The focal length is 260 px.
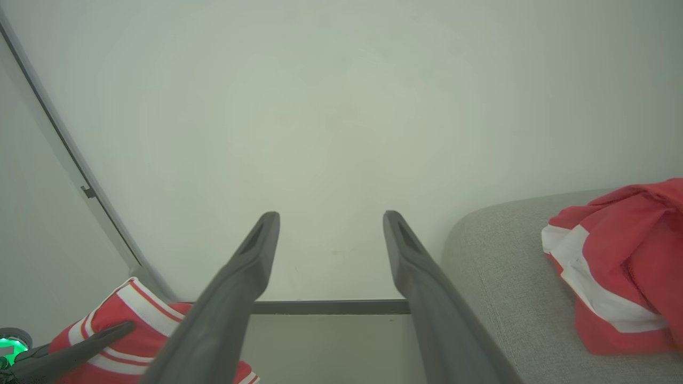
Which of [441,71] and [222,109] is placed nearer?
[441,71]

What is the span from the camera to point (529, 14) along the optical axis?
0.360 meters

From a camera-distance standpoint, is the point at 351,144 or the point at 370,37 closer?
the point at 370,37

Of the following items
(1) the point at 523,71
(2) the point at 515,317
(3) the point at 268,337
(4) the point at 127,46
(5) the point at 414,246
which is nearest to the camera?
(5) the point at 414,246

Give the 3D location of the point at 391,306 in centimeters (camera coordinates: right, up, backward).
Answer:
(13.0, -25.6, -68.4)

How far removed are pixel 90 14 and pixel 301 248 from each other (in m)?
0.656

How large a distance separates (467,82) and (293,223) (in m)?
0.450

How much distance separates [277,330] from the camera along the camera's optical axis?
73.8 cm

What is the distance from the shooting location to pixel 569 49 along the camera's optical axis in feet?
1.206

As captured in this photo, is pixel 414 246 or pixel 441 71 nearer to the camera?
pixel 414 246

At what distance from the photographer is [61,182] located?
2.077 ft

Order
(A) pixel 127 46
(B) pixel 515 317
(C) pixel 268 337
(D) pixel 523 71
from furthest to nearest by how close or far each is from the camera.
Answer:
(C) pixel 268 337 → (A) pixel 127 46 → (D) pixel 523 71 → (B) pixel 515 317

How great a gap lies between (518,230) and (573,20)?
0.312 m

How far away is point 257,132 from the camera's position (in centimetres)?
53.4

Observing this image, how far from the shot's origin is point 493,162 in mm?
466

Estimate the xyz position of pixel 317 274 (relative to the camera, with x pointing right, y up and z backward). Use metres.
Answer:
(-0.067, -0.171, -0.688)

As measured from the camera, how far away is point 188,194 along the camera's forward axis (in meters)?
0.651

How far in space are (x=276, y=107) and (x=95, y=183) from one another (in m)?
0.604

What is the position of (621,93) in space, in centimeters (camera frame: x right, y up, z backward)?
(43.0, 18.0, -37.6)

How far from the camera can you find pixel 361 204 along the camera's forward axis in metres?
0.563

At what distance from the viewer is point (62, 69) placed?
55.3cm

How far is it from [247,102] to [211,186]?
0.233 m

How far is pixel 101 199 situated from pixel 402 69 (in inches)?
33.79
